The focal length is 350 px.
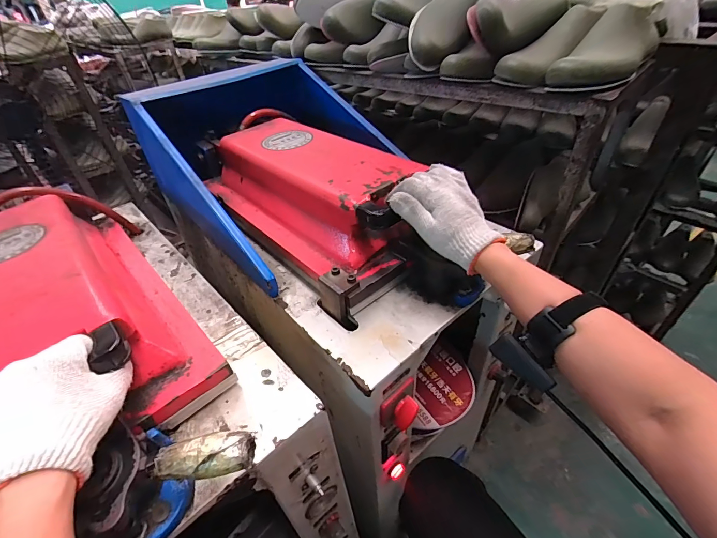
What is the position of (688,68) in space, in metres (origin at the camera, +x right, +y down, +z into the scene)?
(0.619, -0.376, 0.711)

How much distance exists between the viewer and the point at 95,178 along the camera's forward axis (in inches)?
65.73

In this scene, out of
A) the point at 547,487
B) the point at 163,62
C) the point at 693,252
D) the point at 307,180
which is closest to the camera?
the point at 307,180

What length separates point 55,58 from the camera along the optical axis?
139.6 cm

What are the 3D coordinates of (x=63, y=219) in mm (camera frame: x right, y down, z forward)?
(-450, -75, 516)

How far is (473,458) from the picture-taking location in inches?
46.16

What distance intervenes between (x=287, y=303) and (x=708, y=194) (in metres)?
1.365

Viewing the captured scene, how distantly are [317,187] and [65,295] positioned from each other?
340 millimetres

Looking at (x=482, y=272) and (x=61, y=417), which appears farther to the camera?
(x=482, y=272)

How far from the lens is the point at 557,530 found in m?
1.055

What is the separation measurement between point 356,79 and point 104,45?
1.523m

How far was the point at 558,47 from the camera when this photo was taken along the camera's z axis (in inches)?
23.28

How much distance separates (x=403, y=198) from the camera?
446 mm

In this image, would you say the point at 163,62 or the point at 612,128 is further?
the point at 163,62

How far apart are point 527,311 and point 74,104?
1965mm

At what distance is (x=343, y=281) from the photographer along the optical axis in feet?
1.545

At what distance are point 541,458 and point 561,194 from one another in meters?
0.960

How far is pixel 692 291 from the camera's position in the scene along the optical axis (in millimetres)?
1196

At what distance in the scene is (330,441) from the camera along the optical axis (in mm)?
448

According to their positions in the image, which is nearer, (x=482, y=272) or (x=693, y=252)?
(x=482, y=272)

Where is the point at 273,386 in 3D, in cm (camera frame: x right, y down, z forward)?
(-10.3, 14.2, 41.8)

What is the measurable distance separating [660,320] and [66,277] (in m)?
1.801

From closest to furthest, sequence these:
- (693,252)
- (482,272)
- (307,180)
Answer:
(482,272) < (307,180) < (693,252)
